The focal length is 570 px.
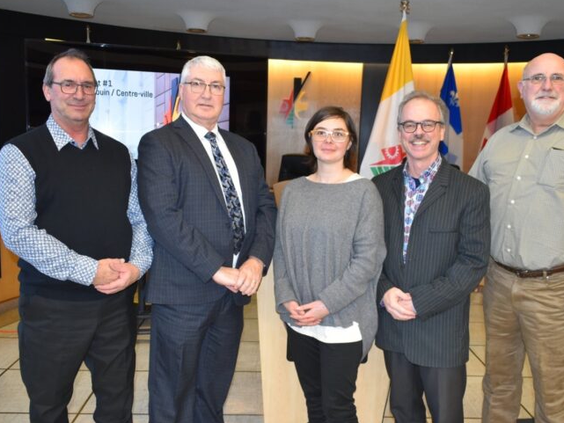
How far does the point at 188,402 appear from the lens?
7.35ft

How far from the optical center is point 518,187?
7.36 feet

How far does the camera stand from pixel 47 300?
206cm

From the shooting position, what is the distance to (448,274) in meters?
2.04

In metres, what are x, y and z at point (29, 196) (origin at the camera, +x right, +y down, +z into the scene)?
(-0.87, -0.05, 1.97)

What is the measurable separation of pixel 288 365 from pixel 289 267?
585 millimetres

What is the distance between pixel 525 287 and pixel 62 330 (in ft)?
5.86

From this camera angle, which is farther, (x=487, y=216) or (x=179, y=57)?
(x=179, y=57)

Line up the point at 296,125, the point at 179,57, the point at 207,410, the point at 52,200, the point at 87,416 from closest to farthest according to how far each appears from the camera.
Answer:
the point at 52,200
the point at 207,410
the point at 87,416
the point at 179,57
the point at 296,125

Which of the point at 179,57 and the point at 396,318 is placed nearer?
the point at 396,318

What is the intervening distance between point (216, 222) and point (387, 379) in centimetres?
106

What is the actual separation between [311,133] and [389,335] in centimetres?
83

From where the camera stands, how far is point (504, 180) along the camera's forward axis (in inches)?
90.6

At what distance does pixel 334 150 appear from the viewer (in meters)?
2.09

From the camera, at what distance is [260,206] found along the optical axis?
2331 millimetres

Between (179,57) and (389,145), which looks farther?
(179,57)

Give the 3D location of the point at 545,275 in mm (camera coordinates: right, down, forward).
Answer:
(1038, 253, 2192)

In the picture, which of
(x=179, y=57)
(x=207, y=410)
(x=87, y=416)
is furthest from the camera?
(x=179, y=57)

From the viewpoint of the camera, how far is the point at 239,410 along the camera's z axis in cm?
324

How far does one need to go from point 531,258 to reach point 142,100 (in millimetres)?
5411

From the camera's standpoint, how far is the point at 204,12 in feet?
22.0

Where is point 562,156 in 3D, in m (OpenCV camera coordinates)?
(1.09, -0.21, 2.17)

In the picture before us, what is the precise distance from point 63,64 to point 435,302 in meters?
1.57
